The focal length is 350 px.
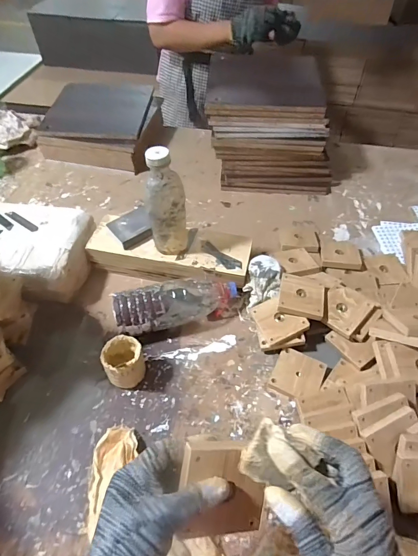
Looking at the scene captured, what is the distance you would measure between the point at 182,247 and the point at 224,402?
1.010ft

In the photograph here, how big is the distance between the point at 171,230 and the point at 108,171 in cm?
44.8

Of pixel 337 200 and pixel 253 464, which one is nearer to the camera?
pixel 253 464

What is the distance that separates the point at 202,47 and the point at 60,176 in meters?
0.637

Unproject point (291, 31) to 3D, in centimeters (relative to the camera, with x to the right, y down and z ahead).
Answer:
(25.4, -76.5, 108.2)

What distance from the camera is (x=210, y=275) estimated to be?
27.65 inches

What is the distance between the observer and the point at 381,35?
1632 mm

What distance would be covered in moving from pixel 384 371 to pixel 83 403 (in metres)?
0.511

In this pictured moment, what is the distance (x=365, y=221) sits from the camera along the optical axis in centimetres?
89.3

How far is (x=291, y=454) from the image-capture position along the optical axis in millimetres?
290

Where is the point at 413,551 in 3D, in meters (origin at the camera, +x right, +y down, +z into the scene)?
(0.256, 0.344, 0.437)

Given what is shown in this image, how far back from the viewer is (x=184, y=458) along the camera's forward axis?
0.318 meters

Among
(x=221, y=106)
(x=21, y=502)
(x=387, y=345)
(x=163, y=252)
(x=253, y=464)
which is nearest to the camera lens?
(x=253, y=464)

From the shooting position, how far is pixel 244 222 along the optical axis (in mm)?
890

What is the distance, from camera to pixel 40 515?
1.561 feet

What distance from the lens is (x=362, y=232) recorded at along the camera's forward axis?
870 millimetres

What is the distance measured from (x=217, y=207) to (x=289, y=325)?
413mm

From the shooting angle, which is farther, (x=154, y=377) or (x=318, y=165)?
(x=318, y=165)

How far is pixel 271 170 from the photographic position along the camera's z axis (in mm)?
930

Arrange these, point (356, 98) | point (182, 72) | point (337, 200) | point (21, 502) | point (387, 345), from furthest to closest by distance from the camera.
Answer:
1. point (356, 98)
2. point (182, 72)
3. point (337, 200)
4. point (387, 345)
5. point (21, 502)

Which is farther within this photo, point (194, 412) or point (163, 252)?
point (163, 252)

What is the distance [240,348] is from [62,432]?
1.095ft

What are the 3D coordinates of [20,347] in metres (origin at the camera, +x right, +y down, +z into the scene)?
(-0.349, 0.128, 0.647)
